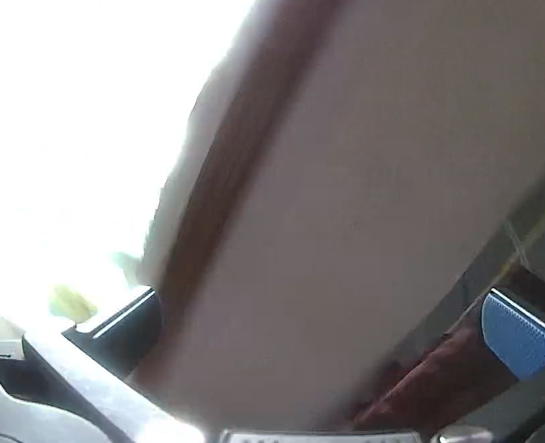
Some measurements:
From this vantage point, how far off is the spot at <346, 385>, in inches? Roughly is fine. 33 inches
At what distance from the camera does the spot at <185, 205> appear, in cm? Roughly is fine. 78 centimeters
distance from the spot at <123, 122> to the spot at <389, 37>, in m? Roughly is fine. 0.46 meters
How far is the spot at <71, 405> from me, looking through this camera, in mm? 72 millimeters
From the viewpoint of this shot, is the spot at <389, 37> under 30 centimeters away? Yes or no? no
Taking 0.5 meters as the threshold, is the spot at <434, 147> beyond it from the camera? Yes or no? yes
